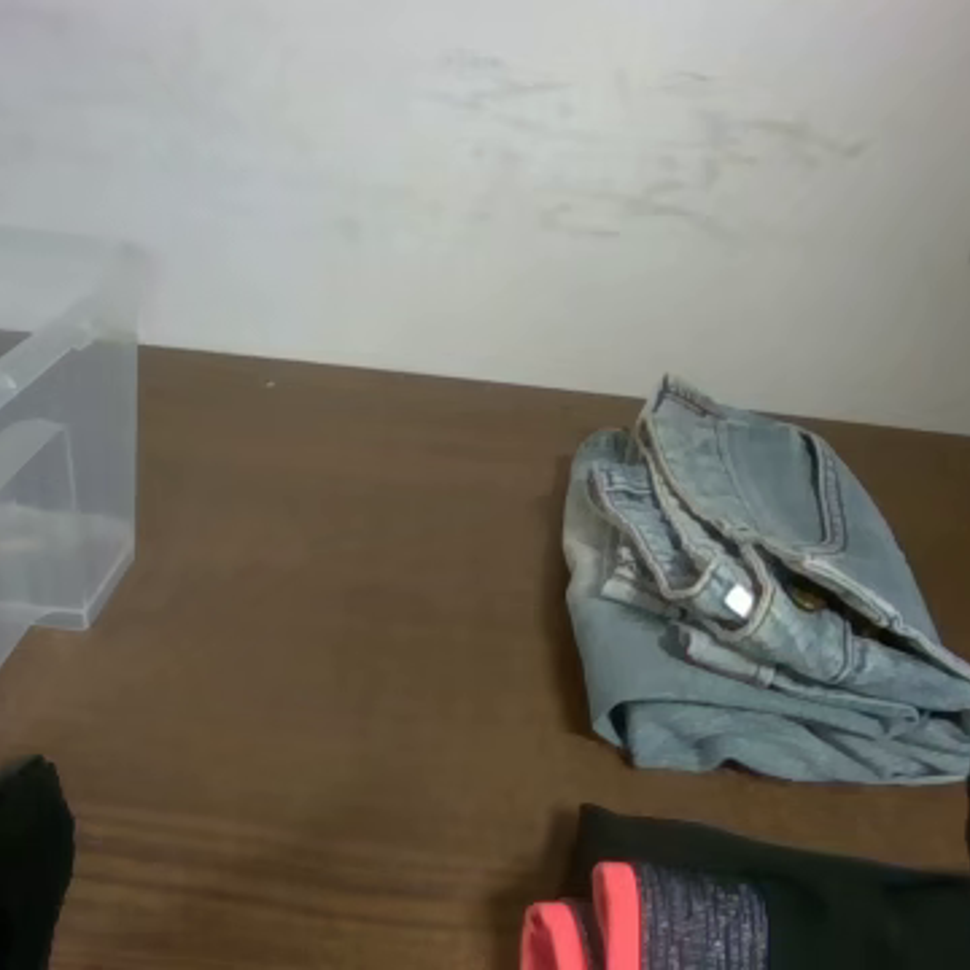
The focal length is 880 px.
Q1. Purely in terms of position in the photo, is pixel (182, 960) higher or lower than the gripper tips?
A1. In the photo, pixel (182, 960) appears lower than the gripper tips.

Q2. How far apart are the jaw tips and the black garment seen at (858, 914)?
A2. The distance separating the black garment seen at (858, 914) from the fingertips is 20.1 cm.

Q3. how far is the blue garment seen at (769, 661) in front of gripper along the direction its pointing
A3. Counting only the direction the gripper points, the blue garment seen at (769, 661) is ahead of the jaw tips by 19.2 cm.

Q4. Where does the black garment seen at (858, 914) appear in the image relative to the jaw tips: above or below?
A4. In the image, the black garment seen at (858, 914) is below the jaw tips.

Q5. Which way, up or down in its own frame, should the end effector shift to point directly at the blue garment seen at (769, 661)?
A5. In the end effector's frame, the vertical direction toward the blue garment seen at (769, 661) is down.

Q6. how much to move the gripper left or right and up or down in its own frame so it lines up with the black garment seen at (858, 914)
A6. The alignment correction needed for the black garment seen at (858, 914) in the gripper's frame is 10.4 cm to the right and 14.0 cm down.

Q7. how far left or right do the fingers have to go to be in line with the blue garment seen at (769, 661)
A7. Laterally, the blue garment seen at (769, 661) lies away from the gripper tips by 10.4 cm to the right.

